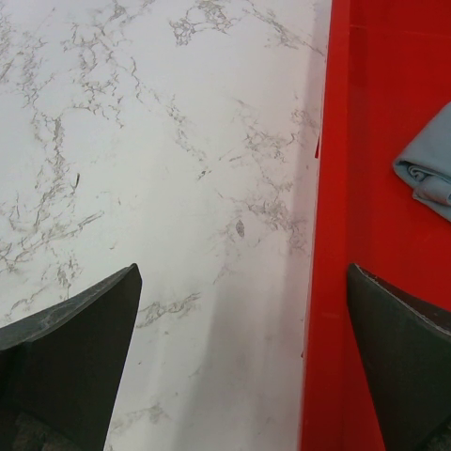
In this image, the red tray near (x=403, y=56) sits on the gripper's right.
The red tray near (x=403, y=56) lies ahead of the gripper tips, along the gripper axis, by 27.4 cm.
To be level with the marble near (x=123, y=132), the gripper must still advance 17.0 cm.
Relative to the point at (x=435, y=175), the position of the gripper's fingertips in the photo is lower.
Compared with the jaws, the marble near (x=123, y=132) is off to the left.
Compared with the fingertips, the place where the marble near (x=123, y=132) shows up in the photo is higher.
